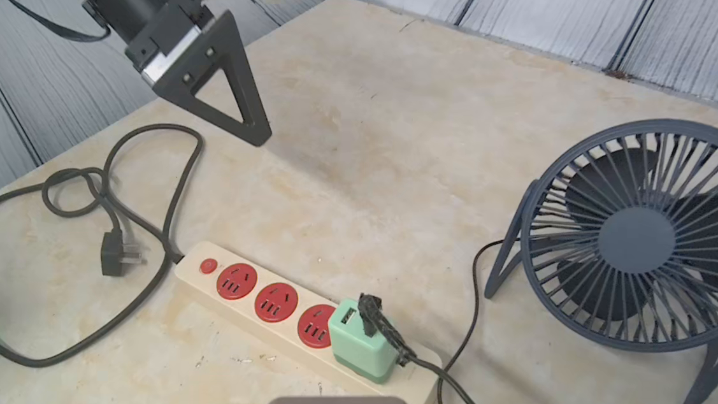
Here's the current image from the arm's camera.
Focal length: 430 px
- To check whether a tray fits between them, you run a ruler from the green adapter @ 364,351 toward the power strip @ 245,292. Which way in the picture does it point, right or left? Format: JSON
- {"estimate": "left"}
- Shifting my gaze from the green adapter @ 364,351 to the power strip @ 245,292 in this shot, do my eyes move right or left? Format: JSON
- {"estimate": "left"}
